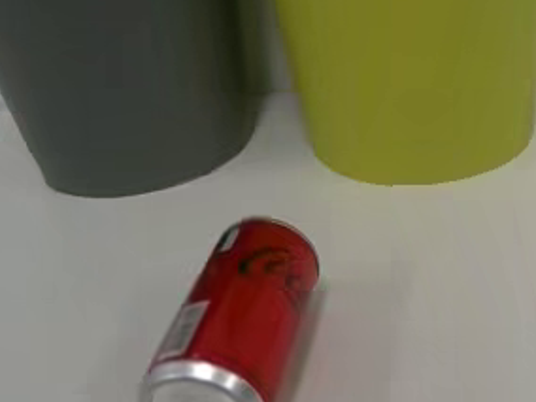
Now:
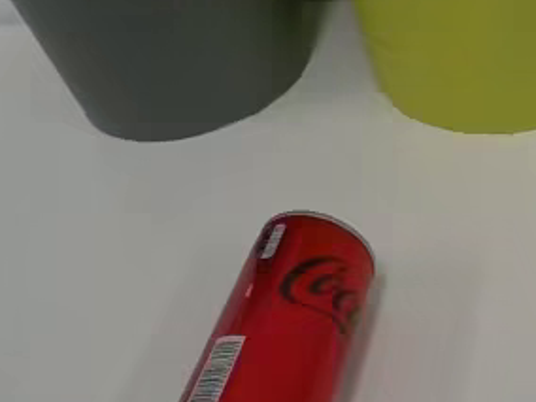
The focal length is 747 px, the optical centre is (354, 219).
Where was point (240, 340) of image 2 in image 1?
[206, 303]
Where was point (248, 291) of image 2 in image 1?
[210, 271]
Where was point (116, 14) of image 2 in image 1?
[87, 76]
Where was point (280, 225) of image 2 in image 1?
[235, 229]
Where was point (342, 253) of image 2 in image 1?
[292, 248]
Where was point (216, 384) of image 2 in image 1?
[187, 333]
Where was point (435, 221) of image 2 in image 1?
[367, 248]
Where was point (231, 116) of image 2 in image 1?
[181, 176]
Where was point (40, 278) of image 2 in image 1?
[1, 304]
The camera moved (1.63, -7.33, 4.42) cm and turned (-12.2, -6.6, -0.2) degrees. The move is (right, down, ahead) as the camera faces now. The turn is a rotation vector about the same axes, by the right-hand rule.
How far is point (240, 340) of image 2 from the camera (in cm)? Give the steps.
Match in image 1: (206, 303)
Lens distortion: small
Without the rotation = (206, 303) rotated by (12.2, 6.6, 0.2) degrees = (294, 143)
Shift in y = 143 - 340 = -197 px
Pixels from centre = 143 - 219 = -76 px
Depth = (focal length * move down - pixels from centre * move ahead) / shift = (747 * (-7.33) - (-76) * 4.42) / (-197) = (-5475.51 - (-335.92)) / (-197) = -5139.59 / (-197) = 26.1 cm
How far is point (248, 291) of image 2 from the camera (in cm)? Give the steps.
Match in image 1: (210, 271)
Lens distortion: small
Without the rotation = (210, 271) rotated by (12.2, 6.6, 0.2) degrees = (297, 111)
Shift in y = 111 - 291 = -180 px
Pixels from centre = 111 - 219 = -108 px
Depth = (focal length * move down - pixels from centre * move ahead) / shift = (747 * (-7.33) - (-108) * 4.42) / (-180) = (-5475.51 - (-477.36)) / (-180) = -4998.15 / (-180) = 27.8 cm
